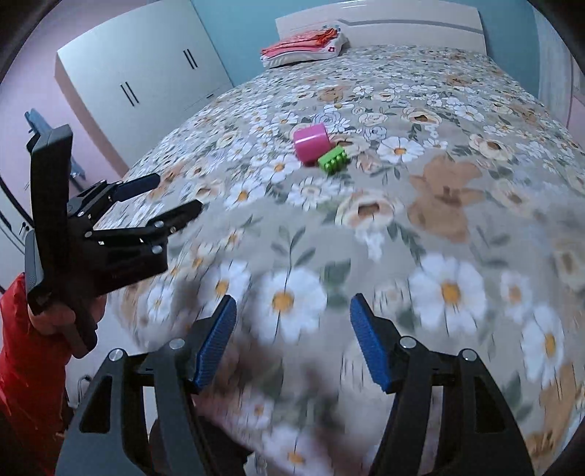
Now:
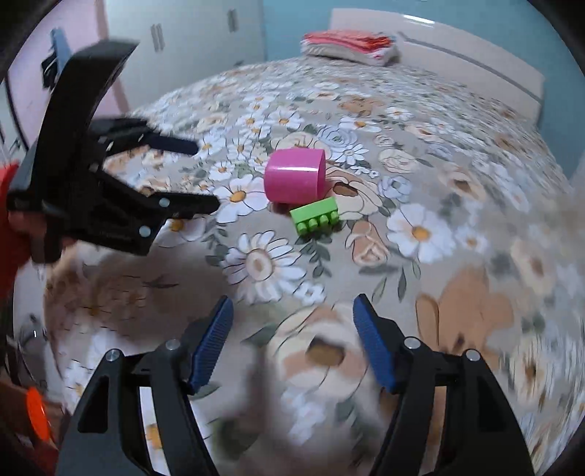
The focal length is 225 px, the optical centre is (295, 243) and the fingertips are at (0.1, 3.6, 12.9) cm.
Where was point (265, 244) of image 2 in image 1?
[309, 182]
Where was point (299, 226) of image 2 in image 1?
[326, 165]
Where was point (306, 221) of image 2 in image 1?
[329, 162]
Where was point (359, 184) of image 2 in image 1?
[352, 138]
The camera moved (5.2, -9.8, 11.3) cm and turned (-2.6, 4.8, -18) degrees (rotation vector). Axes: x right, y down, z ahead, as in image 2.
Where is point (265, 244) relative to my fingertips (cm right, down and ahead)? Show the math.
Same point in image 1: (309, 182)
Lens distortion: small
Corrected for the turn = (309, 182) rotated by (2.6, -4.8, 18) degrees = (310, 176)
Parallax in y = 176 - 244 = -68 px
Pixels from centre = 176 - 243 = -67 px
Depth = (focal length * move down - pixels from centre * move ahead) / parallax = (225 * (-9.8) - (-67) * 11.3) / (-68) = (-2205 - (-757.1)) / (-68) = -1447.9 / (-68) = 21.3 cm
Right of the camera = (x - centre x) * depth / focal length = (265 - 295) * 21.3 / 225 = -2.8 cm
Down from the camera = (y - centre y) * depth / focal length = (244 - 243) * 21.3 / 225 = 0.1 cm
Offset = (right, down, depth) - fingertips = (-2.8, 0.1, 21.3) - (0.1, 3.6, 12.9) = (-2.9, -3.5, 8.4) cm
Between the fingers? no
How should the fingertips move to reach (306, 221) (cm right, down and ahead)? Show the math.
Same point in image 1: (329, 162)
Lens distortion: too large to triangulate
Depth: about 20.5 cm
Right of the camera = (x - centre x) * depth / focal length = (306 - 295) * 20.5 / 225 = 1.0 cm
Down from the camera = (y - centre y) * depth / focal length = (221 - 243) * 20.5 / 225 = -2.0 cm
Offset = (right, down, depth) - fingertips = (1.0, -2.0, 20.5) - (0.1, 3.6, 12.9) = (0.9, -5.6, 7.6) cm
Between the fingers? no
